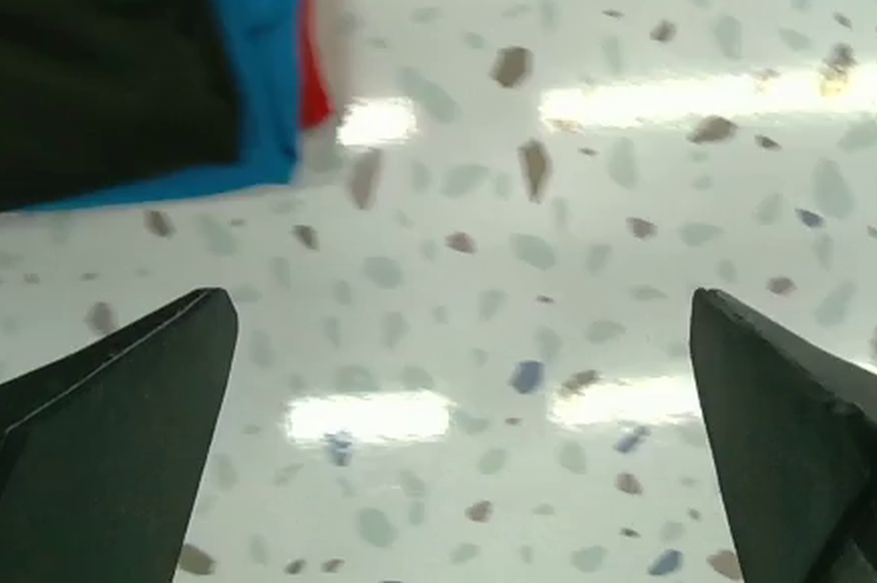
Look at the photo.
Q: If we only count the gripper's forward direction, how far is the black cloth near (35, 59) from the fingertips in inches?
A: 4.3
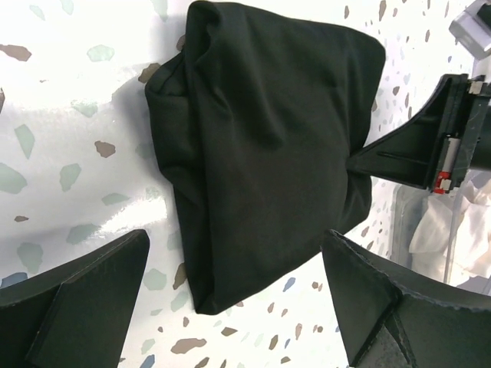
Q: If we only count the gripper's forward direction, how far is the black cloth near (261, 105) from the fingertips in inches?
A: 3.2
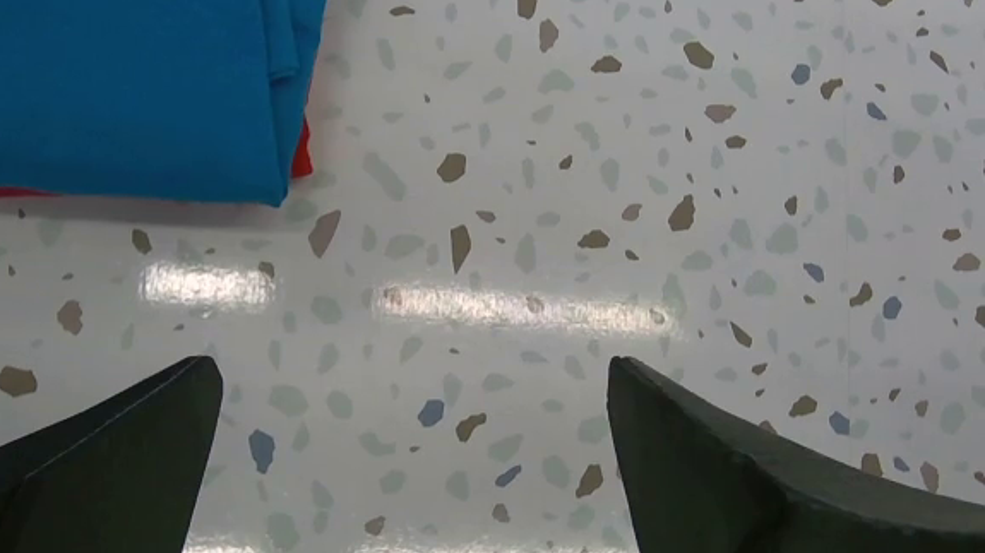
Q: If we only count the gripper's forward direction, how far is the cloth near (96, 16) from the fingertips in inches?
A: 7.3
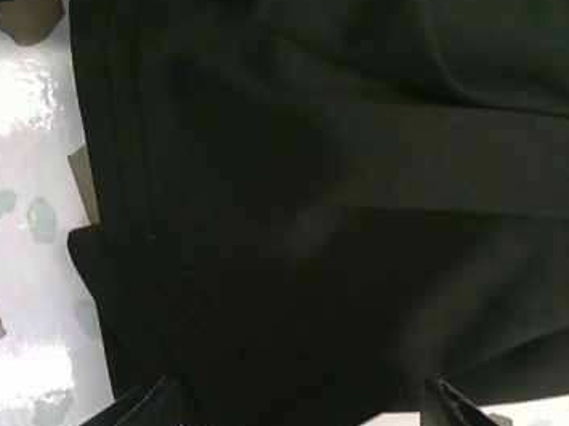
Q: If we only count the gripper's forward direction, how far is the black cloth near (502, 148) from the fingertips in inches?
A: 1.9
